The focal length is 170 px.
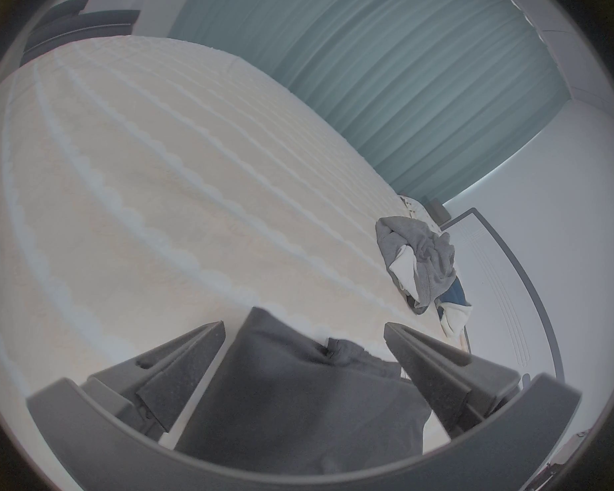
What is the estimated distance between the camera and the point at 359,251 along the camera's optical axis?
300 mm

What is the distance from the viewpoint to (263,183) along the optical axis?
22.0 cm

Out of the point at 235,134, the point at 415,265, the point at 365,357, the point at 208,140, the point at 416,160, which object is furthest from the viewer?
the point at 416,160

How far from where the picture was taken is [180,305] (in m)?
0.097

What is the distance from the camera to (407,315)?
12.32 inches

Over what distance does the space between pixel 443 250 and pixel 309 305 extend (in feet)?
1.205

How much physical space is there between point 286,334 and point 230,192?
15.3 cm

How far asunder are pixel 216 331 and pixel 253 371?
0.038 meters

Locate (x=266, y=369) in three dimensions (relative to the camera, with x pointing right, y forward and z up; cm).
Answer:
(-2.7, 9.9, -8.3)

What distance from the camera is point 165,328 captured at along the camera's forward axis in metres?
0.084

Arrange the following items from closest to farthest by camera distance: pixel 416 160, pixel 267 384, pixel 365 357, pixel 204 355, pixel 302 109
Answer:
pixel 204 355 < pixel 267 384 < pixel 365 357 < pixel 302 109 < pixel 416 160

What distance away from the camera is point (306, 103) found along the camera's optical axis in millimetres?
1121

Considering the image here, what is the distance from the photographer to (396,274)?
0.331 m

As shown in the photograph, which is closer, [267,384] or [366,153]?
[267,384]

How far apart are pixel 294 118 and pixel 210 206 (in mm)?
526

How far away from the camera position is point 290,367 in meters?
0.109

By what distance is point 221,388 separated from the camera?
0.255 feet

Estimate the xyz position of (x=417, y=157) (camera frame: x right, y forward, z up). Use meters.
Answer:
(0.910, 1.171, 0.719)

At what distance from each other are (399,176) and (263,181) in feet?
4.871

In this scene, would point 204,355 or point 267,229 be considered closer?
point 204,355

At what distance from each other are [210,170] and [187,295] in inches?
5.56

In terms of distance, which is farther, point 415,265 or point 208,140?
point 415,265

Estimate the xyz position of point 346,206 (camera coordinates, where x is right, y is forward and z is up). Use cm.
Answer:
(8.7, 36.4, 8.4)
